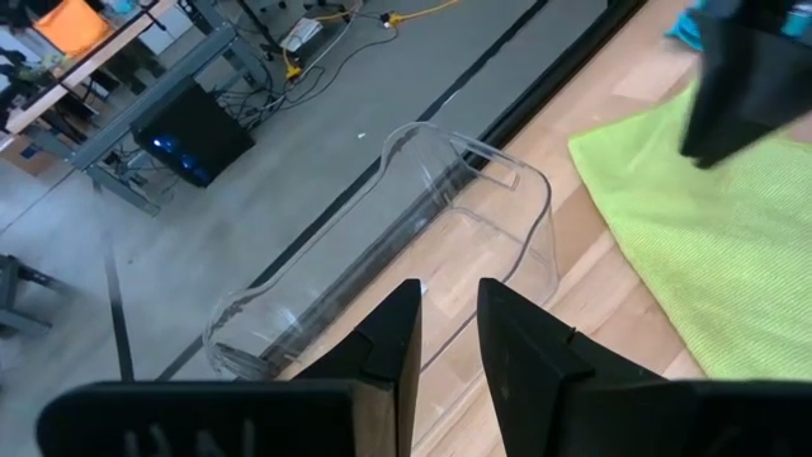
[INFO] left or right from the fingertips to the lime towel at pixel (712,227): right
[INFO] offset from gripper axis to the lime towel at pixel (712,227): right: 8.4 inches and down: 1.8 inches
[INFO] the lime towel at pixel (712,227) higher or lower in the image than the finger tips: higher
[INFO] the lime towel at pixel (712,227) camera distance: 11.9 inches
